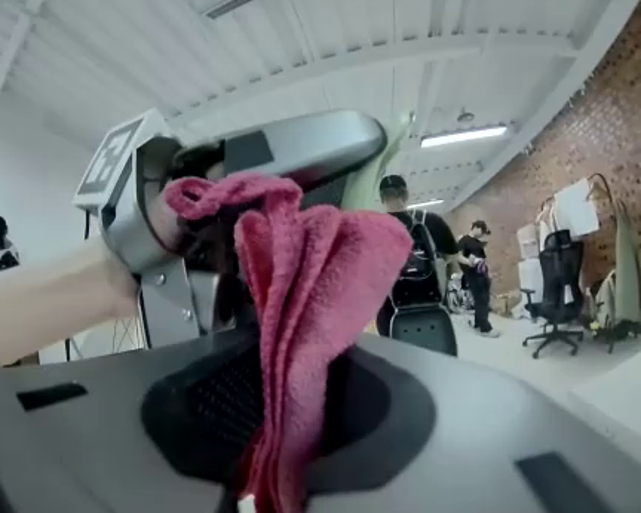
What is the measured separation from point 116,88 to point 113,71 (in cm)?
22.4

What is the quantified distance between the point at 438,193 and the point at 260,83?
5288mm

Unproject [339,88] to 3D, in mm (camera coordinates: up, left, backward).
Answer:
(1685, -236, -1867)

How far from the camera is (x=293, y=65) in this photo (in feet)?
5.012

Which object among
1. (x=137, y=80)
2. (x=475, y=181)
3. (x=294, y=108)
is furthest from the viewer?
(x=475, y=181)

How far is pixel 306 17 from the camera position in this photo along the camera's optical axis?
1060 mm

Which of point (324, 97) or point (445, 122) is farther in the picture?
point (445, 122)

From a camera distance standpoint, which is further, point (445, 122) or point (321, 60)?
point (445, 122)

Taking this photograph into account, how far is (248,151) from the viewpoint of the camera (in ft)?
0.272

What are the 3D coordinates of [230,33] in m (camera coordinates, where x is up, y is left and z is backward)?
(1.676, 0.646, -1.079)

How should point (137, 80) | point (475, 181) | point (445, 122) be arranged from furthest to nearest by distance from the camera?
1. point (475, 181)
2. point (445, 122)
3. point (137, 80)

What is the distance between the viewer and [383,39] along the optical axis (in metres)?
1.312

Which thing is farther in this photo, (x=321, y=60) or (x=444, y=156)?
(x=444, y=156)

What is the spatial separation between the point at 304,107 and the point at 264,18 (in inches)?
44.29

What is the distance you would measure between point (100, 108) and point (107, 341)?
289.5 centimetres

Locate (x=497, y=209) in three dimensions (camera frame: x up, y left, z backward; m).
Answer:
(0.730, -3.367, -3.649)

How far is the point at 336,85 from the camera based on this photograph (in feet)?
5.999

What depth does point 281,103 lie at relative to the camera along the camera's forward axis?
6.521ft

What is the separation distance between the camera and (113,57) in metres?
0.894

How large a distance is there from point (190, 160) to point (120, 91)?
8.811 ft

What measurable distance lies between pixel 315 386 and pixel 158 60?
236.5 cm

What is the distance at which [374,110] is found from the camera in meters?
2.278

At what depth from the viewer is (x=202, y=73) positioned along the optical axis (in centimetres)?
139.9
